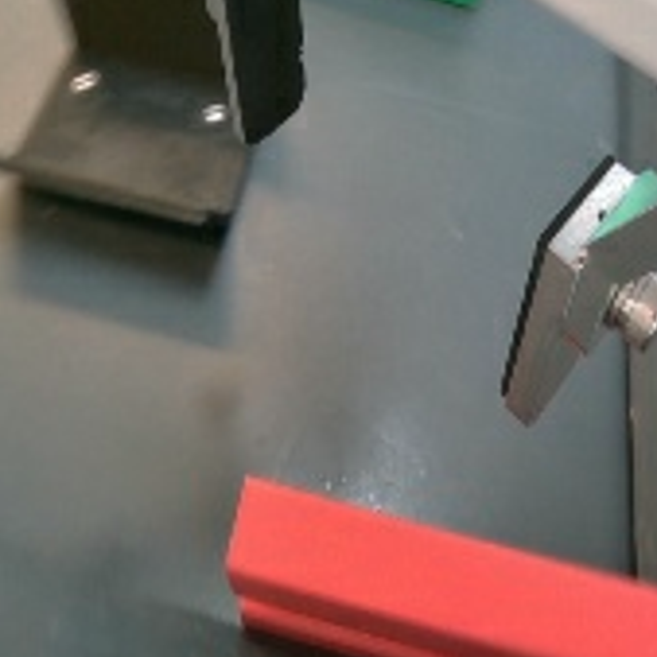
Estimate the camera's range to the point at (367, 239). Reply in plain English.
The range from the camera to the point at (367, 239) is 319 mm.

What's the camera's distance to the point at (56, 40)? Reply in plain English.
The z-distance from the camera to the point at (56, 40) is 377 mm.

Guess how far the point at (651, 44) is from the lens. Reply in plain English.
The image puts the point at (651, 44) at a depth of 68 mm.

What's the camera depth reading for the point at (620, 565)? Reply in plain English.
Measured from the camera, the point at (620, 565) is 248 mm away.

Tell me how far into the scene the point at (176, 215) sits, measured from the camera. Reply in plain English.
The depth at the point at (176, 215) is 277 mm.

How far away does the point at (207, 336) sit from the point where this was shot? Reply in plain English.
Looking through the camera, the point at (207, 336) is about 293 mm away.

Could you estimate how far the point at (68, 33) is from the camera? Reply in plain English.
Looking through the camera, the point at (68, 33) is about 359 mm away.

